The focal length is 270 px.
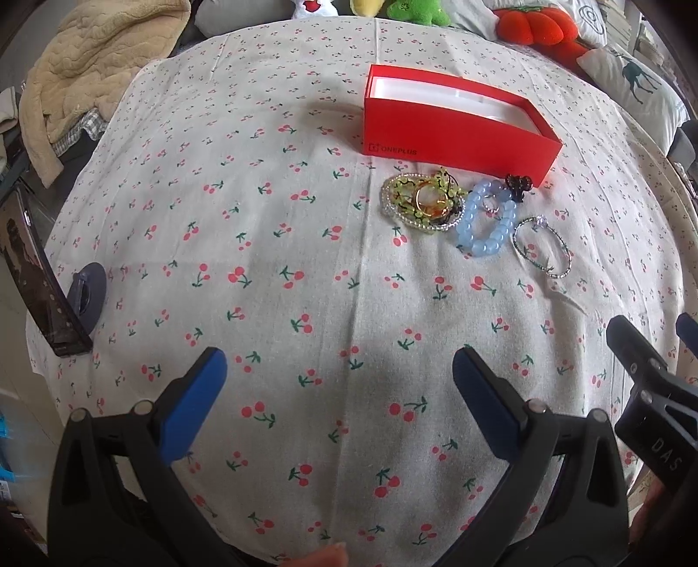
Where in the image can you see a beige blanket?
[87, 74]

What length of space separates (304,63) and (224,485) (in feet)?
1.612

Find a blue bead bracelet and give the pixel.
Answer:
(487,225)

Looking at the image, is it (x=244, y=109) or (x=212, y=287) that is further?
(x=244, y=109)

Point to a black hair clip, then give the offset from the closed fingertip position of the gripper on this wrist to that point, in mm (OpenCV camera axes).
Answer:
(519, 184), offset (154, -110, 48)

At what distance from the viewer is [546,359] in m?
0.121

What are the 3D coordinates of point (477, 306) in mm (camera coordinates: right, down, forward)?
(85, 20, 146)

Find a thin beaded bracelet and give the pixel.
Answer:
(543, 247)

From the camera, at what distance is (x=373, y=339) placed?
0.140 metres

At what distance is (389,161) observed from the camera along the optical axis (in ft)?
0.694

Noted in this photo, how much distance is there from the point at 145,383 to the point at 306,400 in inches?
4.26

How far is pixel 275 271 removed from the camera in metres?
0.165

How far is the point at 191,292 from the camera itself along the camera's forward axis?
160 millimetres

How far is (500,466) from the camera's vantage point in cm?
9.8

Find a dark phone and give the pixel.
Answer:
(35,279)

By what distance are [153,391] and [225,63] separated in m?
0.517

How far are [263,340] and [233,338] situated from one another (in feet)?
0.061

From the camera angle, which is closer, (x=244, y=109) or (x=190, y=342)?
(x=190, y=342)

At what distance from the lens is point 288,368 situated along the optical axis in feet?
0.443

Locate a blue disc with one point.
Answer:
(90, 297)

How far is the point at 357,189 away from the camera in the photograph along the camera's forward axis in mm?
194

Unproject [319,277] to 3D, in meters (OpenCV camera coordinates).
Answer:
(-0.010, 0.002, 0.160)
